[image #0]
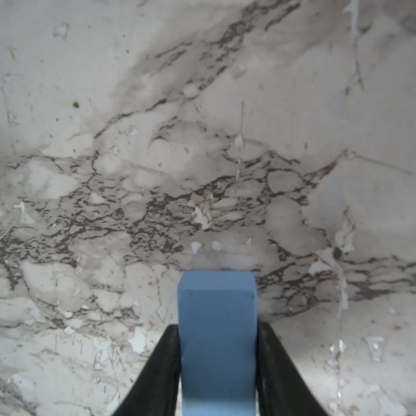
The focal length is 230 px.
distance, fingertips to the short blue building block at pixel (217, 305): 2 cm
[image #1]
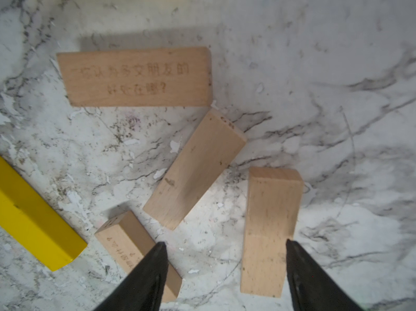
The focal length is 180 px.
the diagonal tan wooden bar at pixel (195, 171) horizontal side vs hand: left
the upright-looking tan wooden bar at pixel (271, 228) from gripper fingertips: 3 cm
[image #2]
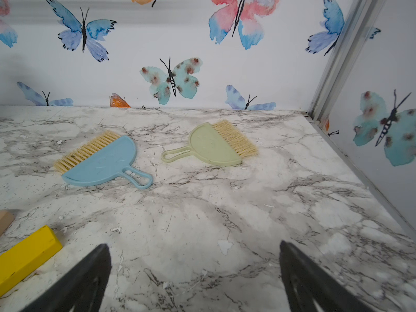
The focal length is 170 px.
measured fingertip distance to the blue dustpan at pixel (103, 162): 24 cm
